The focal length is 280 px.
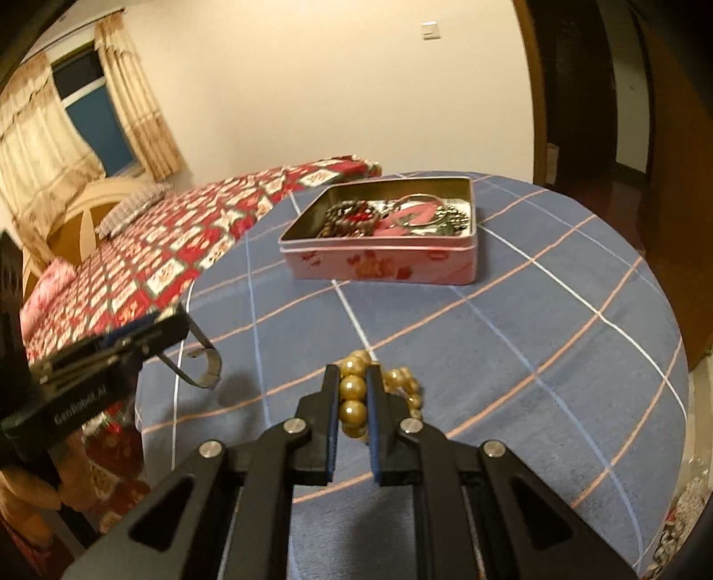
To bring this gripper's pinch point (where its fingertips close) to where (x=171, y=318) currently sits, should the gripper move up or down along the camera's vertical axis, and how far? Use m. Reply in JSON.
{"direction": "up", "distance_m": 0.028}

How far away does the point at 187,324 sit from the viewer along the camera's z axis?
0.155 meters

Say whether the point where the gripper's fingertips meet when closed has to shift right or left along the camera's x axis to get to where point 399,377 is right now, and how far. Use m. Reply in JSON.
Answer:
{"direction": "right", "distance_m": 0.027}

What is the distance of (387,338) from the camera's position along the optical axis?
0.208m

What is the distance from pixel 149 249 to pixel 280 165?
1.451 m

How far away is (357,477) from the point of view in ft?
0.451

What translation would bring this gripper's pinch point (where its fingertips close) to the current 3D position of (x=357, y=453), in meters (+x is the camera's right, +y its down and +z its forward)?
(0.004, 0.054, 0.020)

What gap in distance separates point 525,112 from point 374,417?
4.642ft

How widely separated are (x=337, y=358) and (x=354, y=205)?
0.200 meters

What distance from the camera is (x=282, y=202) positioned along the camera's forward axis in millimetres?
446

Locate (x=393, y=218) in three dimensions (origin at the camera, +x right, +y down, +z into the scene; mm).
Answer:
(53, -101, 308)

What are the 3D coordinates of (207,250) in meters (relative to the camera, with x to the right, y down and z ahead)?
(-0.249, -0.096, 0.432)

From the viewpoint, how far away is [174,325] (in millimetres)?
145

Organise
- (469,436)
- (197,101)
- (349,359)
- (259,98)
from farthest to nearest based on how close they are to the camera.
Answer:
(197,101) > (259,98) > (469,436) > (349,359)

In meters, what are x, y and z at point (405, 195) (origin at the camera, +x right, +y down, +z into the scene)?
(0.075, -0.144, 0.335)

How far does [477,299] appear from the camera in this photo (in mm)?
210

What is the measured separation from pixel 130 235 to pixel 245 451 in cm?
140.8

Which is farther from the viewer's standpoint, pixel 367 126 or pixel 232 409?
pixel 367 126

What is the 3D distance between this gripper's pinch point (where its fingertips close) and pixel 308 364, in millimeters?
88

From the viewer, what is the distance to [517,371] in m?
0.154

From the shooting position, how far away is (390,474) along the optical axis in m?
0.061

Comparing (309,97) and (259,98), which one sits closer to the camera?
(309,97)

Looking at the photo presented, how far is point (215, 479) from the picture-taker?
5.0 centimetres

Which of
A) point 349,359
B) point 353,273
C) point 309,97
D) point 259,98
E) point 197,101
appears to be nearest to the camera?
point 349,359

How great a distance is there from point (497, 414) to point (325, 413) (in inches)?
4.64

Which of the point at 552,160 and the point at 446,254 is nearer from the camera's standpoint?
the point at 446,254

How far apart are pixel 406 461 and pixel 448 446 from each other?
1.2 cm
